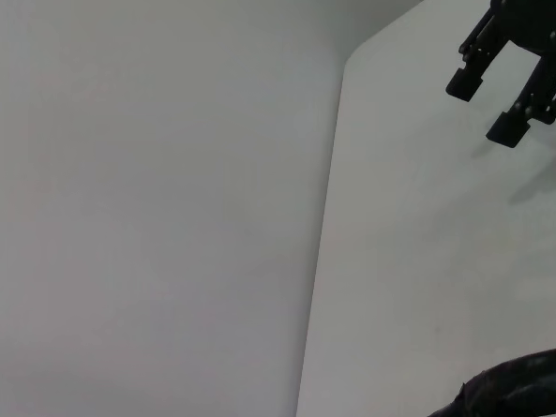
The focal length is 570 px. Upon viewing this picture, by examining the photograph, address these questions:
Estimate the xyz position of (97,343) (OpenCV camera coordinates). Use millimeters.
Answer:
(-122, 91, 386)

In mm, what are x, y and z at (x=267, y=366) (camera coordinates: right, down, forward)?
(-9, 136, 489)

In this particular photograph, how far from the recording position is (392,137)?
59.1cm

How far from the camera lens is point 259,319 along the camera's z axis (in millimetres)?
497

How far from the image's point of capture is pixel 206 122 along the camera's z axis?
20.43 inches

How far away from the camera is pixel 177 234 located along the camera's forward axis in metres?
0.461

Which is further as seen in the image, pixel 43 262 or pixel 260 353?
pixel 260 353

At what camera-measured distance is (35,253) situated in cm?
37.4

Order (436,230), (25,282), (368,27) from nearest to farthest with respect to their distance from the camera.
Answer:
(25,282)
(436,230)
(368,27)

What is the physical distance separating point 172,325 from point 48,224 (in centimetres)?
11.9

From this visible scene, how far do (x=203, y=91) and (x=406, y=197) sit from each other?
0.693 ft

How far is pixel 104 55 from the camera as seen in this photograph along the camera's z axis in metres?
0.463

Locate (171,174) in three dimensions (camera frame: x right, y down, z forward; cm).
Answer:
(-8.9, -2.8, 47.4)

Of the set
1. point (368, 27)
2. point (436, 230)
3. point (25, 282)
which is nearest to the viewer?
point (25, 282)

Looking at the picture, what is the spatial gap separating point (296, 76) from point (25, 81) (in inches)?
12.28

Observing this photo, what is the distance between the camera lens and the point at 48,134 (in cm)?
40.8

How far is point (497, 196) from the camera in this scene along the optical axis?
1.479ft

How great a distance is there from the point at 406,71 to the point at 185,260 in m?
0.333

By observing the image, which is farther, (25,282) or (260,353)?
(260,353)

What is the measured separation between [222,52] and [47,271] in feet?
0.940

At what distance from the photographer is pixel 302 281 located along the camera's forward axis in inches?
21.70

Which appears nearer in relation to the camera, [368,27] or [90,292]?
[90,292]

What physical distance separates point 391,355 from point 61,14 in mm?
373
